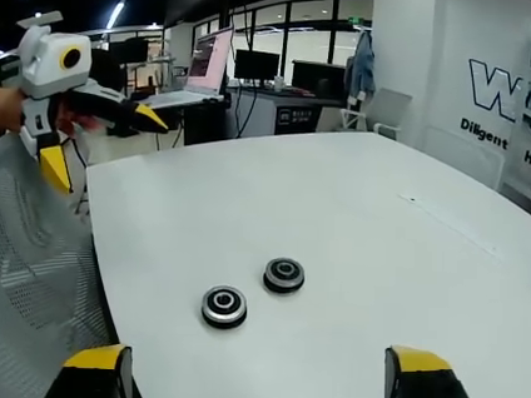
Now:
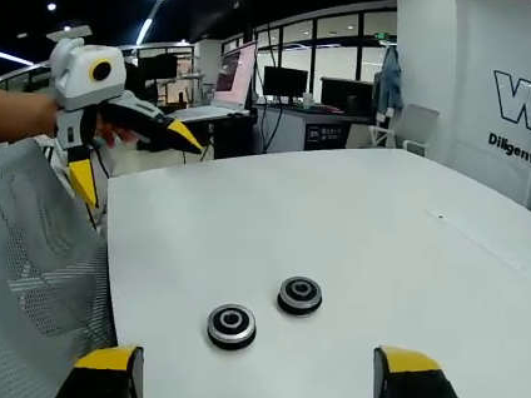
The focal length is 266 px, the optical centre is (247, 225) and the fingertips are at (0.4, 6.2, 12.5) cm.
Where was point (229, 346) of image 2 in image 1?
[222, 325]
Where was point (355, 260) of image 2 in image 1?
[332, 242]
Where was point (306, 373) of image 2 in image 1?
[295, 348]
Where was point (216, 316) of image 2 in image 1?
[209, 297]
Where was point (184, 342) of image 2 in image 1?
[180, 323]
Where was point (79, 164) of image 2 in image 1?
[50, 151]
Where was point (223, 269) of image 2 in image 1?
[209, 253]
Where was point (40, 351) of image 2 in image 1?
[32, 343]
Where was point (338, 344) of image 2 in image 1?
[323, 321]
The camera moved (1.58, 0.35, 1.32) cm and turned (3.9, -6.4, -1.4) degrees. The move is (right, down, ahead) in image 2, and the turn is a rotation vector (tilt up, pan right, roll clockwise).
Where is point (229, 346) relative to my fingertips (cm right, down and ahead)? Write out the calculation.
Match in image 1: (222, 325)
Lens distortion: small
Corrected for the turn = (222, 325) rotated by (-3.9, 6.4, 1.4) degrees = (249, 345)
Parallax in x = 249 - 229 = 20 px
Pixels from centre = 249 - 247 = 2 px
Depth = (focal length × move right - pixels from centre × move ahead) / parallax = (266 × 1.58 - 2 × 1.32) / 20 = (420.28 - 2.64) / 20 = 417.64 / 20 = 20.9 cm
Right of the camera ≈ -1.6 cm
Down from the camera ≈ 10.3 cm
Offset = (right, down, depth) - fingertips = (-1.6, 10.3, 20.9) - (0.4, 6.2, 12.5) = (-2.0, 4.1, 8.4) cm
Between the fingers? no
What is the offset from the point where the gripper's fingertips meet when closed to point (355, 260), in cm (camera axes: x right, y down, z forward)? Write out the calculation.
Match in image 1: (332, 242)
Lens distortion: too large to triangulate
Estimated depth ≈ 32.7 cm
Right of the camera ≈ 14.1 cm
Down from the camera ≈ 4.6 cm
Offset = (right, down, depth) - fingertips = (14.1, 4.6, 32.7) - (0.4, 6.2, 12.5) = (13.7, -1.6, 20.2) cm
Between the fingers? no
